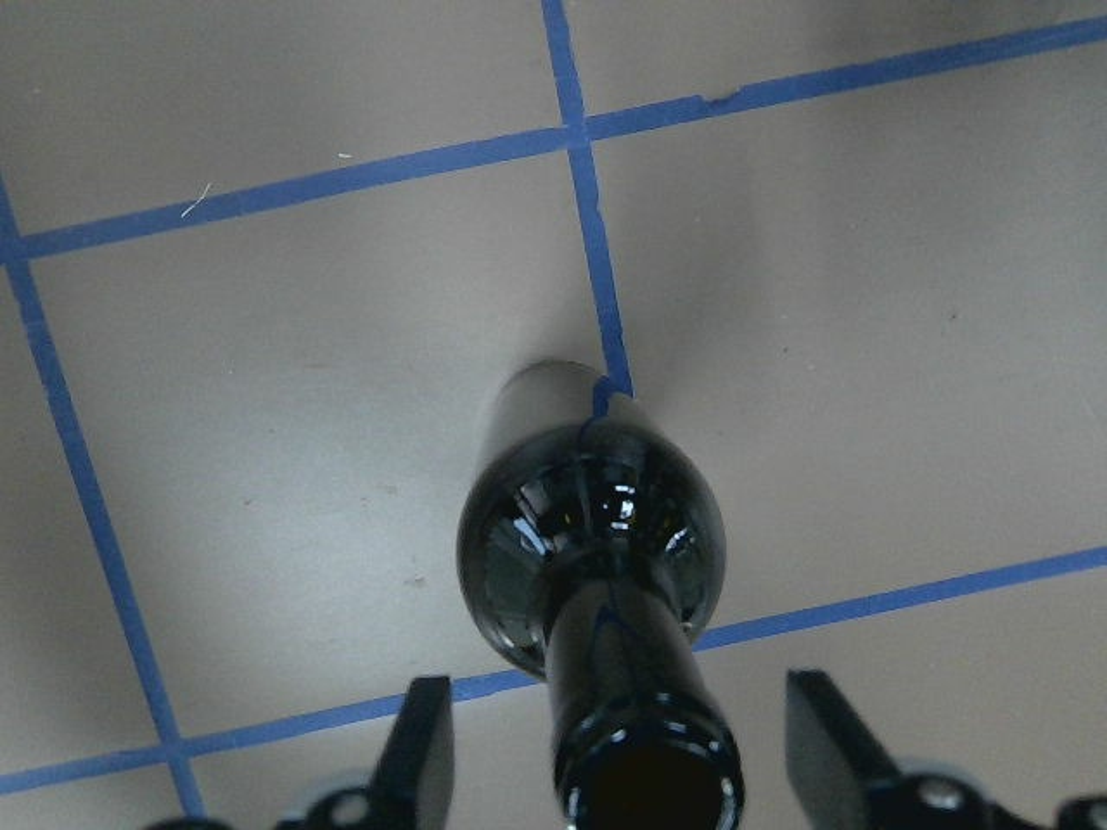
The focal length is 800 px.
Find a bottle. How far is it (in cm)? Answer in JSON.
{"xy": [594, 549], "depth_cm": 18.1}
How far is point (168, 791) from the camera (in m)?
0.39
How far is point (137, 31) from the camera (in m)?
0.32
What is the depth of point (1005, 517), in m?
0.38
